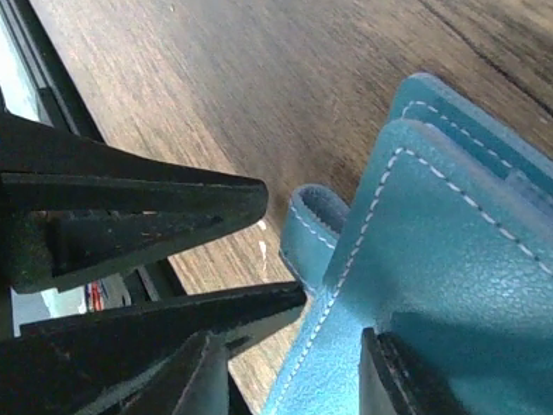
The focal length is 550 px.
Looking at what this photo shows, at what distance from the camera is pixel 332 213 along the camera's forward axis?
12.6 cm

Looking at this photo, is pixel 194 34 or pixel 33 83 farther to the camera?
pixel 33 83

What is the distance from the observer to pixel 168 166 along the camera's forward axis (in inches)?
5.36

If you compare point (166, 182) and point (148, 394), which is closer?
point (148, 394)

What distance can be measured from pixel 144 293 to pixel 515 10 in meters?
0.268

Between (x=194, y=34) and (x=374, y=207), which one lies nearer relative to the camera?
(x=374, y=207)

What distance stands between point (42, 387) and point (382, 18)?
9.0 cm

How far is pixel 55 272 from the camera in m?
0.157

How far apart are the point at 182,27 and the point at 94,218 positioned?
0.229ft

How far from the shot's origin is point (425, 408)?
0.068m

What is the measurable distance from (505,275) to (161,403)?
0.150ft

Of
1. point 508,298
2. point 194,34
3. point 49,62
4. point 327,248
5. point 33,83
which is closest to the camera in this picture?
point 508,298

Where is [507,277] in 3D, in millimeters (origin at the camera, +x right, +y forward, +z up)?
(29, 69, -9)

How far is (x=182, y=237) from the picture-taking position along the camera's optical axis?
0.157m

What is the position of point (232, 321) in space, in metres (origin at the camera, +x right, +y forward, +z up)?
(-0.009, 0.121, -0.024)

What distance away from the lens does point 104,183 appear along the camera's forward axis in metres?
0.126

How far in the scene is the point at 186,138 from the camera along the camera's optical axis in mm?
203

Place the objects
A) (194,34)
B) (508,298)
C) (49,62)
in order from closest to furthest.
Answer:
(508,298) → (194,34) → (49,62)

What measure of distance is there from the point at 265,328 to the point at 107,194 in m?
0.048

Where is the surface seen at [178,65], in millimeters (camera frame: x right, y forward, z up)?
(-35, 191, 50)

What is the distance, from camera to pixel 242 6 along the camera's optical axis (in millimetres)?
144

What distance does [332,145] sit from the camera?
0.419 ft

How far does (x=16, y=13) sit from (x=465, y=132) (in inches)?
18.34
